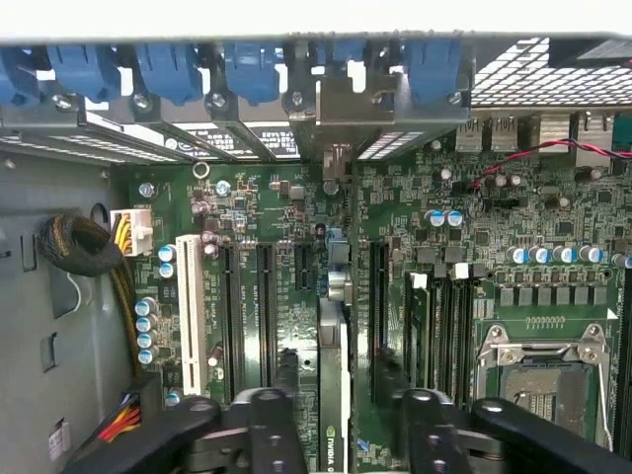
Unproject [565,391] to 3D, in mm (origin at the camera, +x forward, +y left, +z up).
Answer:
(221, -144, -86)

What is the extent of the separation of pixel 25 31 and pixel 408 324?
7.91 inches

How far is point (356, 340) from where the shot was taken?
21.1 cm

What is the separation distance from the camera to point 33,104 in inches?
3.83

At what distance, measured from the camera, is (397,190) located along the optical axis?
210 mm

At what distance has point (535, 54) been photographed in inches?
4.36

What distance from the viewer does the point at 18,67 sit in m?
0.090

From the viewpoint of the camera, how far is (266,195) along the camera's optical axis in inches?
8.30

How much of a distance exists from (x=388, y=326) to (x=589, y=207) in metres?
0.128

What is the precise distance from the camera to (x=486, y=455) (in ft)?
0.297

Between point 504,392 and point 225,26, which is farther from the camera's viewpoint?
point 504,392

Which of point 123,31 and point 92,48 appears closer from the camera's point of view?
point 123,31

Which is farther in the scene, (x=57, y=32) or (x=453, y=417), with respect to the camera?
(x=453, y=417)

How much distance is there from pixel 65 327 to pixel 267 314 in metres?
0.096

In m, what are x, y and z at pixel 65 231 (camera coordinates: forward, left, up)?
(0.153, 0.099, 0.004)

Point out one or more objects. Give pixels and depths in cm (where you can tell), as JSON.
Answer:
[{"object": "gpu", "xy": [334, 386]}, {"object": "blue clips", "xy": [253, 70], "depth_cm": 8.8}, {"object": "green motherboard", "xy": [494, 228], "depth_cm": 21.3}]

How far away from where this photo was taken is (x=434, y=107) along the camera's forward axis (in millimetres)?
101

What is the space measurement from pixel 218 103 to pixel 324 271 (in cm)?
12.9
